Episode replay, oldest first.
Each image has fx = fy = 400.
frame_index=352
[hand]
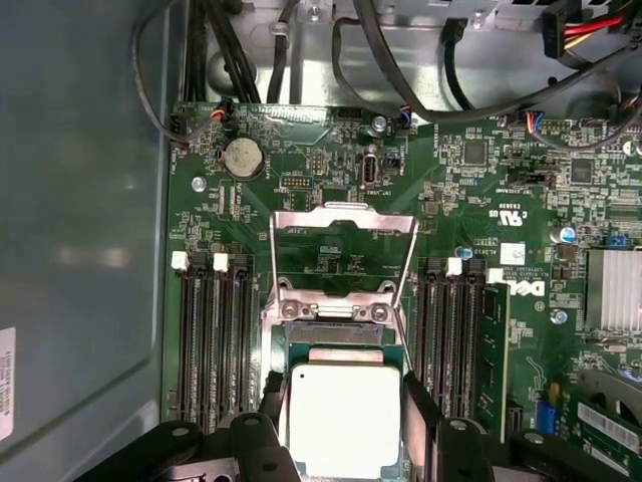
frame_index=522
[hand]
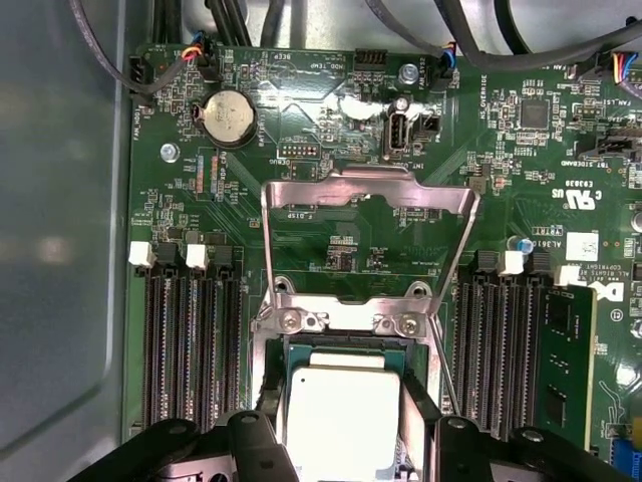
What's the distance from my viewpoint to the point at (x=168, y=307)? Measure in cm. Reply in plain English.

Looks like 15.6 centimeters.

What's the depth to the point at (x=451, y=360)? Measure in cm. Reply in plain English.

Looks like 15.9 centimeters.

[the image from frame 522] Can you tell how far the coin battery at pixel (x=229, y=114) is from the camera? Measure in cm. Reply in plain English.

About 15.3 centimeters from the camera.

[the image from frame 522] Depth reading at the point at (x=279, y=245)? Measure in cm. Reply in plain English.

About 15.9 centimeters from the camera.

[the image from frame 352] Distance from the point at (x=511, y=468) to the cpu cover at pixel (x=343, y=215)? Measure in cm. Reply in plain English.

Just about 10.1 centimeters.

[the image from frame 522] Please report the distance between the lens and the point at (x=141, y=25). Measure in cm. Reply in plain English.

It's 16.1 centimeters away.

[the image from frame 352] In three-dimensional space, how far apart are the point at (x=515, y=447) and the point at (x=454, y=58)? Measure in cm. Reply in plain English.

I'd say 19.5 centimeters.

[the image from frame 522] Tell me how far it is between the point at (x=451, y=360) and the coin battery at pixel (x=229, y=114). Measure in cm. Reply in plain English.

13.1 centimeters or so.

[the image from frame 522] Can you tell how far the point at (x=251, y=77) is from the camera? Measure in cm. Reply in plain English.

Looks like 15.8 centimeters.

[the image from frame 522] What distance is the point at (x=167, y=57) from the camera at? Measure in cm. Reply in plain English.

Looks like 15.8 centimeters.

